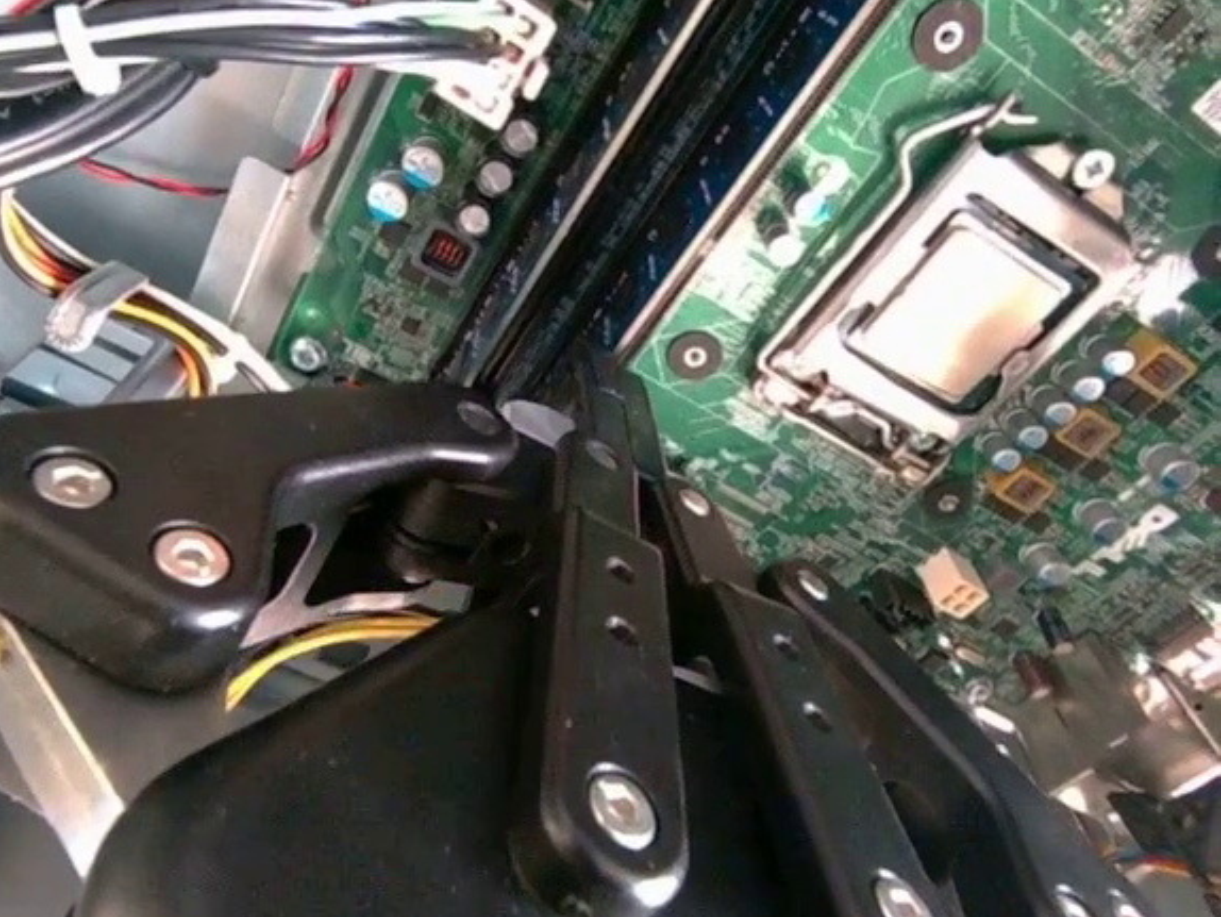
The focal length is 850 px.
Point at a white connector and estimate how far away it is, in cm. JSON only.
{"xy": [486, 92], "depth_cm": 13.2}
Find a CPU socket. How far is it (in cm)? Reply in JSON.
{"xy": [981, 269], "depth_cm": 16.4}
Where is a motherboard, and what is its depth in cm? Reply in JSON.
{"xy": [930, 349], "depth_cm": 17.5}
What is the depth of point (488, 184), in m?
0.154
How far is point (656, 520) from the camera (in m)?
0.125
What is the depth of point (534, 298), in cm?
17.0
